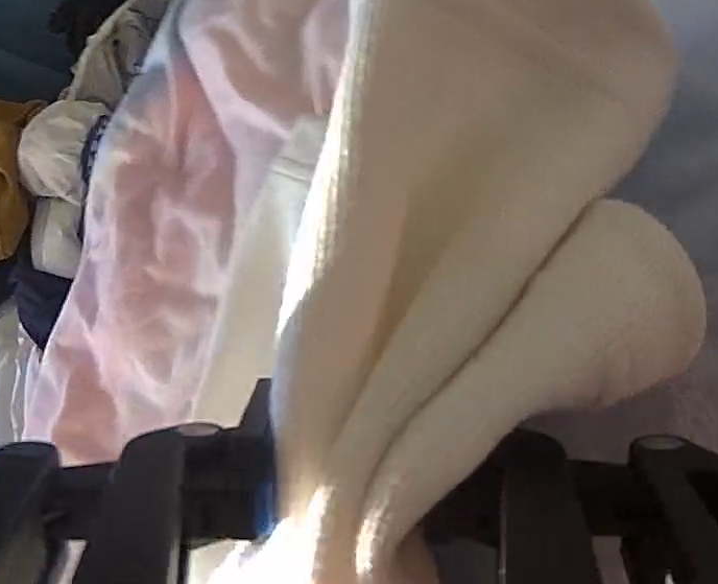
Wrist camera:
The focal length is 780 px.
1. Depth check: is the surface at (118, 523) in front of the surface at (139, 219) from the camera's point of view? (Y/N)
Y
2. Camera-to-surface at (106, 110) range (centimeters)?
103.7
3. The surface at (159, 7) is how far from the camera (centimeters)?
107.4
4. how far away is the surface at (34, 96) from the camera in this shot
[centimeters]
144.4
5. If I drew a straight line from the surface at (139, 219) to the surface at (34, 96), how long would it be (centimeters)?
114.4
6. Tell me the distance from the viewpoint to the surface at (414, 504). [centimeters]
8.7
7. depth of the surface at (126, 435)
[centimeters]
45.1
